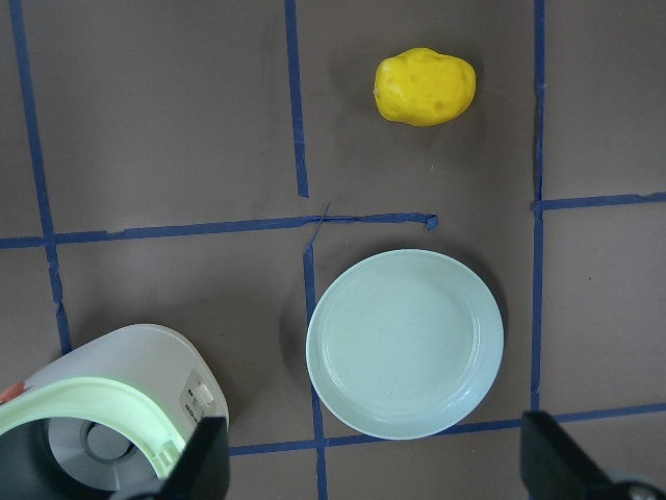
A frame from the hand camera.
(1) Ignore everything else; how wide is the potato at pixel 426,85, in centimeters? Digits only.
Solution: 9
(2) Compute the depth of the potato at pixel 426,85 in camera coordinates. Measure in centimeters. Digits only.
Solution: 41
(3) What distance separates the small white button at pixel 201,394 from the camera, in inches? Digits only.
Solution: 16
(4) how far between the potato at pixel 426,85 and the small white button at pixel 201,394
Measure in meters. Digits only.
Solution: 0.33
